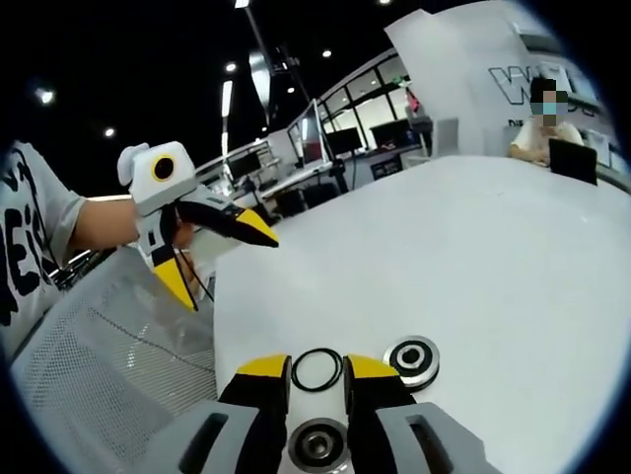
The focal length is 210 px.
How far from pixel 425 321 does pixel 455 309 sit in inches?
1.31

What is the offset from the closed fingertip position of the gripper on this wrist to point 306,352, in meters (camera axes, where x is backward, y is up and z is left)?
(-0.056, -0.033, 0.015)

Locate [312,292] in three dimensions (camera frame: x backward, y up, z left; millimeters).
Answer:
(-266, -53, 7)

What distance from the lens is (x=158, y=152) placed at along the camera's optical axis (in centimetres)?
14.9

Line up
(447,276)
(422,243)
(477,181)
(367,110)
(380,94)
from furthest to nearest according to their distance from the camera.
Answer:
(367,110), (380,94), (477,181), (422,243), (447,276)

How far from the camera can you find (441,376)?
0.113 m

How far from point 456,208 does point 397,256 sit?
0.194 m

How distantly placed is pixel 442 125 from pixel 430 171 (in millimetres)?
1128

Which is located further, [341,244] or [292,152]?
[292,152]

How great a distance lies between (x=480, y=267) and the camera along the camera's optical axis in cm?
18.9

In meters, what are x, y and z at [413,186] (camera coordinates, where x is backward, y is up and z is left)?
(-0.549, 0.192, -0.282)

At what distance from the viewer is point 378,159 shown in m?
1.942

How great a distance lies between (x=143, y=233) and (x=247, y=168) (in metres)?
3.546

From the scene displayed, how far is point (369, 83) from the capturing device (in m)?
2.713

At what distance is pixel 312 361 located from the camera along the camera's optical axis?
6.71 inches

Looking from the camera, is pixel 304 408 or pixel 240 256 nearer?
pixel 304 408

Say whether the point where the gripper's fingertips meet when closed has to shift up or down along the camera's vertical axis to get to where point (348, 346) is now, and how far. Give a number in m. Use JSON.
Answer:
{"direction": "down", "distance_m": 0.024}

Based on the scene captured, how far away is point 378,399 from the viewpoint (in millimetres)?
63

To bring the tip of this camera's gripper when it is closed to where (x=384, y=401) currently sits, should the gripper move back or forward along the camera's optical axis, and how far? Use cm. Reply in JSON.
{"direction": "back", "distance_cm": 6.4}

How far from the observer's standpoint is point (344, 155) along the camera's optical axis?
2.488 metres

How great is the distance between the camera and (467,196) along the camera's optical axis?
36.9cm

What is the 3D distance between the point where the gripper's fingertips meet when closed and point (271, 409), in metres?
0.068

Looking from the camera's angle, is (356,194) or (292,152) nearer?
(356,194)

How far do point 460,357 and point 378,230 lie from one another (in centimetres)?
27.4

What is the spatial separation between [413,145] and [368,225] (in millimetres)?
2181

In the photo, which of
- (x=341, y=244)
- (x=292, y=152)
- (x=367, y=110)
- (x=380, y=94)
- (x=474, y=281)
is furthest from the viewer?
(x=292, y=152)

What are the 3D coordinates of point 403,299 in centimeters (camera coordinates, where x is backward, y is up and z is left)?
(-20.0, -5.0, -8.9)
